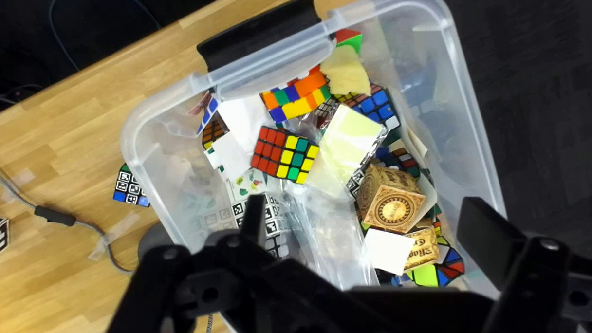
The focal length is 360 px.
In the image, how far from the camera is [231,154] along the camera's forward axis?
1.467ft

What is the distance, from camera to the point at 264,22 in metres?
0.319

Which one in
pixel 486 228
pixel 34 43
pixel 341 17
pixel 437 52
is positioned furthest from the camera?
pixel 34 43

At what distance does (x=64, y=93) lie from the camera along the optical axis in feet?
1.778

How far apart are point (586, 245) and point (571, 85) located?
0.753 meters

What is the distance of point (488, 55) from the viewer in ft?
4.088

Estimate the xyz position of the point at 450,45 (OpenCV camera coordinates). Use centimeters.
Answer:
(12.0, -9.5, 27.8)

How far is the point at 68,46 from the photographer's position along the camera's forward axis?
119.4 cm

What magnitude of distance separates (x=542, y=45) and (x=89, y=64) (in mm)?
1561

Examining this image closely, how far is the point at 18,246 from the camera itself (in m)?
0.629

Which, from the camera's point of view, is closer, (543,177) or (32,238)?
(32,238)

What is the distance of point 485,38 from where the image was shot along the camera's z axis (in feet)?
4.019

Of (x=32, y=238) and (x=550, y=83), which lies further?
(x=550, y=83)

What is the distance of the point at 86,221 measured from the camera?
623 millimetres

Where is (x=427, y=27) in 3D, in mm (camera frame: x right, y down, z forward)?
(108, -114, 291)

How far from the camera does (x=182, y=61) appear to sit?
21.23 inches

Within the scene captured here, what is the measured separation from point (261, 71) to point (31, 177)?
512 mm

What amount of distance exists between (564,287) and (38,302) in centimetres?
83.5

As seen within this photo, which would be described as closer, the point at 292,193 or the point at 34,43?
the point at 292,193

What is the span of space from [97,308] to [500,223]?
769 millimetres

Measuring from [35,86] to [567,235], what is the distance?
2169 millimetres

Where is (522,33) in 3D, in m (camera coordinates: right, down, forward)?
(0.781, -0.459, 1.228)

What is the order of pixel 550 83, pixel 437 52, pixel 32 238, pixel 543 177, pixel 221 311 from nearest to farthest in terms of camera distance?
pixel 221 311 → pixel 437 52 → pixel 32 238 → pixel 550 83 → pixel 543 177
